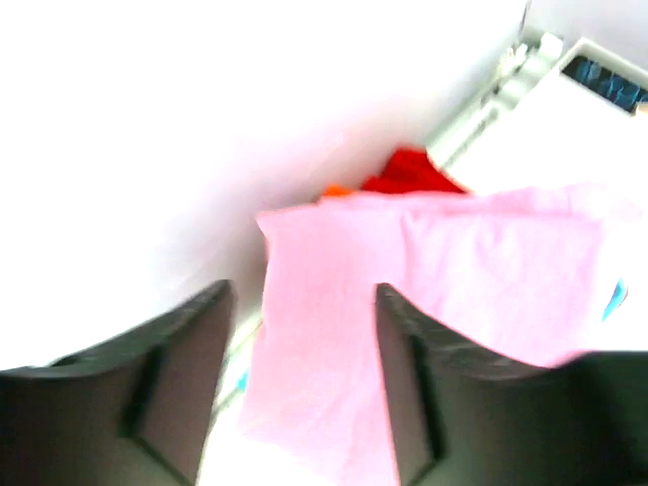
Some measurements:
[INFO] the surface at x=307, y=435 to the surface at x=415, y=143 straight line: 28.1 centimeters
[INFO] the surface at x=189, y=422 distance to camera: 10.1 centimeters
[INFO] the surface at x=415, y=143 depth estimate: 39.1 centimeters
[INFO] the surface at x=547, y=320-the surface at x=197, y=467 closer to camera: the surface at x=197, y=467
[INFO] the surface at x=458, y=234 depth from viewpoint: 27.7 centimeters
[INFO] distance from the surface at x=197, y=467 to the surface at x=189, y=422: 1.7 centimeters
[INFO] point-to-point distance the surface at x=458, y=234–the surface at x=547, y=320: 7.9 centimeters
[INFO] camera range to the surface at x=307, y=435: 27.5 centimeters
